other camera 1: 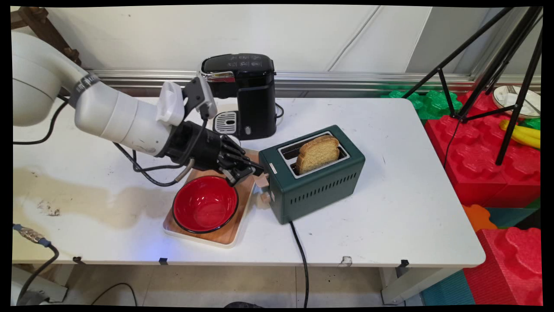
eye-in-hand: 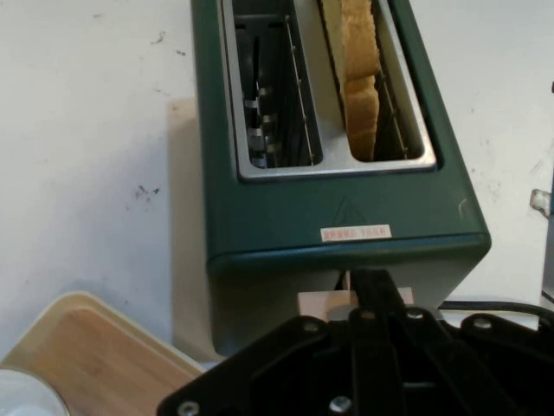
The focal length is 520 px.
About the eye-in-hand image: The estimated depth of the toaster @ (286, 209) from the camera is 232 millimeters.
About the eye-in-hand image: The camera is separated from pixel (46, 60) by 492 millimeters.
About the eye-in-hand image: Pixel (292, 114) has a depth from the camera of 313 millimeters.
